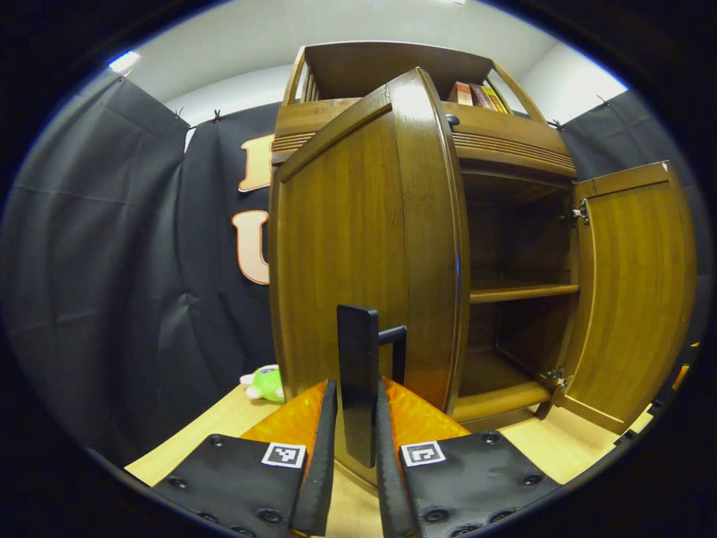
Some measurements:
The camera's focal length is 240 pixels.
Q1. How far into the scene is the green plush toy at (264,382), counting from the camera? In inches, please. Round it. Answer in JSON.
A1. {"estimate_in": 22}

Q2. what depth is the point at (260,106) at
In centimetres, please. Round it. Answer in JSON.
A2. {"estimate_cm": 88}

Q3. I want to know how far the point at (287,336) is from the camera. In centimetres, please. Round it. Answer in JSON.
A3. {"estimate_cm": 33}

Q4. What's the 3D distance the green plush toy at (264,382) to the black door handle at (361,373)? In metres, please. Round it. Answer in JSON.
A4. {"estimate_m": 0.59}

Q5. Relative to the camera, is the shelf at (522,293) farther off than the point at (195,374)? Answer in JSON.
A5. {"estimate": false}

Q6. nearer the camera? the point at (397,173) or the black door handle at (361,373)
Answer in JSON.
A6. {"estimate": "black door handle at (361,373)"}

